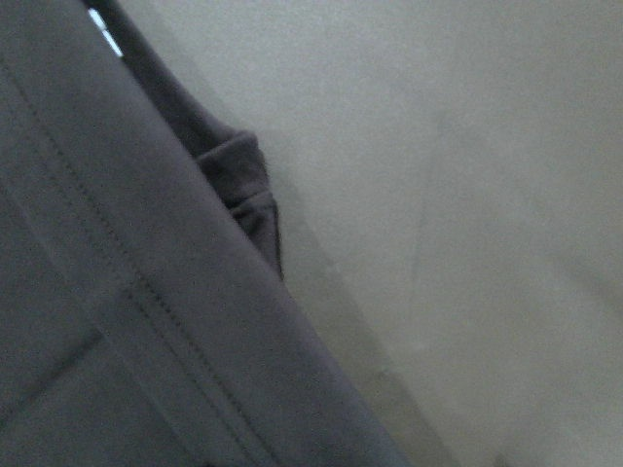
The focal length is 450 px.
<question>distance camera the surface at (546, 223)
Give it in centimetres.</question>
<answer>About 13.7 cm.</answer>
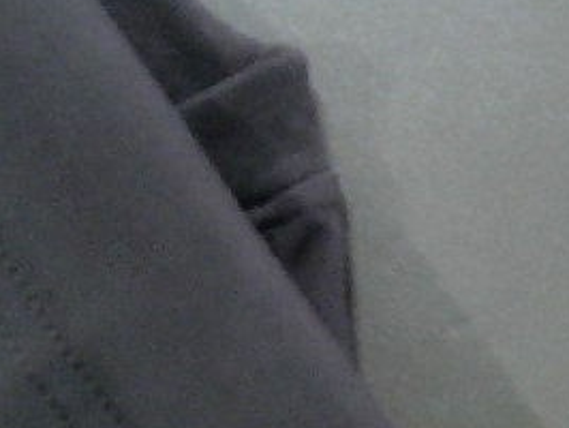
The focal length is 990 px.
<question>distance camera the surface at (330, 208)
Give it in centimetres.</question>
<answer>About 14.9 cm.</answer>
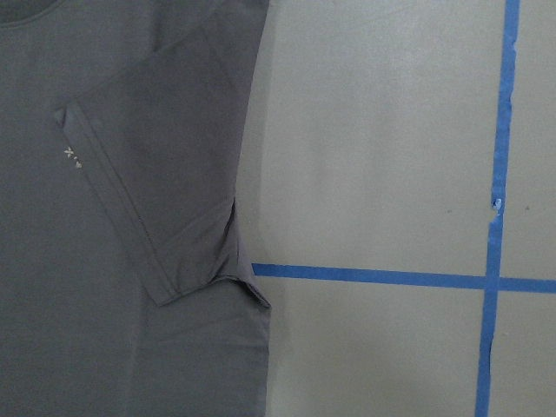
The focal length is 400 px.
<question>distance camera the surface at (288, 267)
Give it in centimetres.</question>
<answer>About 31.0 cm.</answer>
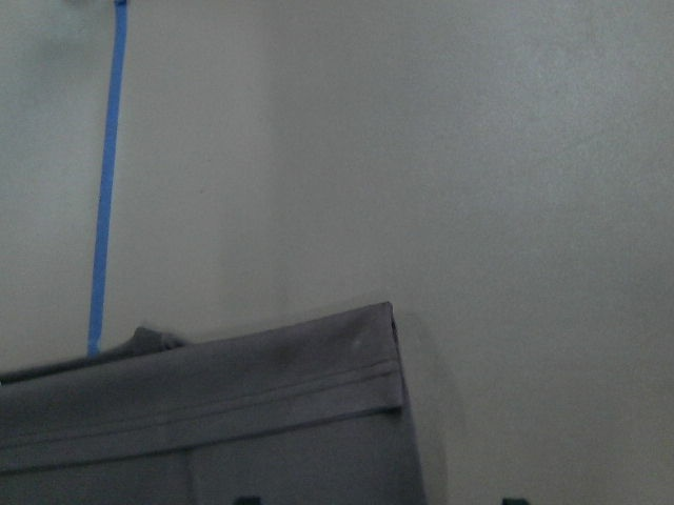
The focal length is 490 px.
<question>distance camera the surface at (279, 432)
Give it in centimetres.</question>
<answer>About 25.9 cm.</answer>
